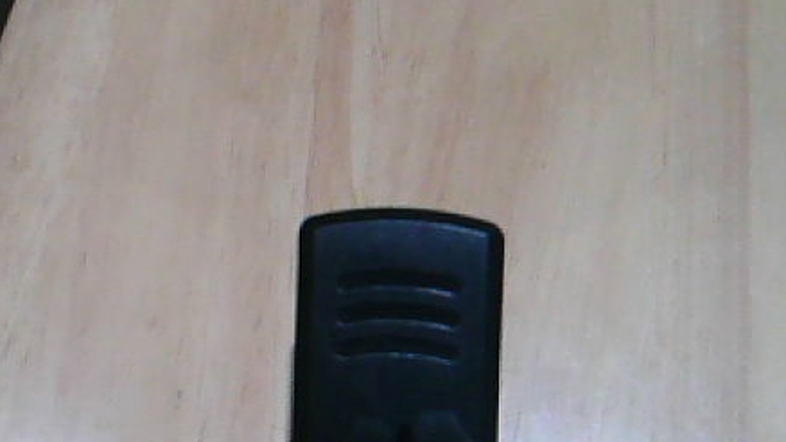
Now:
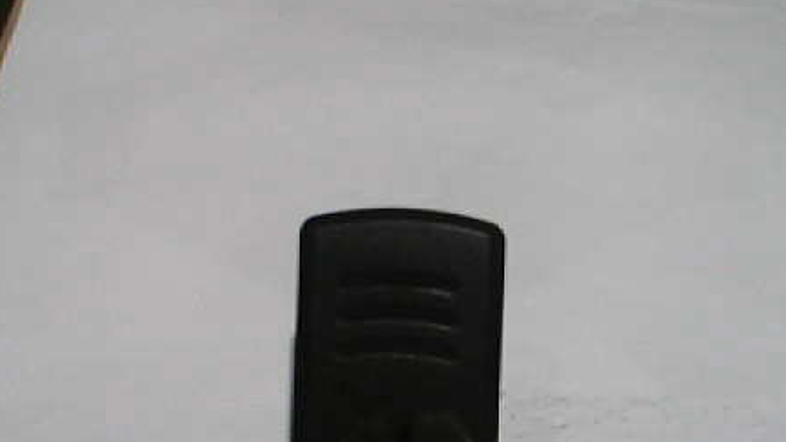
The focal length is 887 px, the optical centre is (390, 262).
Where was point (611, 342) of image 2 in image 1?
[611, 338]
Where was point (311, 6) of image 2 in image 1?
[309, 5]
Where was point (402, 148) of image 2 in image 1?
[401, 146]
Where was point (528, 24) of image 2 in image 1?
[527, 21]
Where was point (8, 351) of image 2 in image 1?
[8, 351]
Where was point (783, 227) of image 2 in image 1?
[783, 222]
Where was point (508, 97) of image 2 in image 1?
[507, 95]
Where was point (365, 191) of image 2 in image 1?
[364, 189]
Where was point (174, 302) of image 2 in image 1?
[174, 302]
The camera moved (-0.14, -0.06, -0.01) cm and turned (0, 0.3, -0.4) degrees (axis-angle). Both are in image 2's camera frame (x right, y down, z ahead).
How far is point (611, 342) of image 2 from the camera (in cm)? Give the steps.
Same point in image 1: (611, 338)
Lens distortion: small
Corrected for the turn = (611, 338) rotated by (0, -0.3, 0.4) degrees = (606, 339)
Shift in x = 606 - 611 = -5 px, too small to triangulate
Depth ≈ 21.7 cm
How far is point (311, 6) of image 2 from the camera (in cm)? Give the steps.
Same point in image 1: (309, 5)
Lens distortion: small
Corrected for the turn = (309, 5) rotated by (0, -0.3, 0.4) degrees = (306, 4)
Shift in x = 306 - 311 = -5 px, too small to triangulate
Depth ≈ 26.0 cm
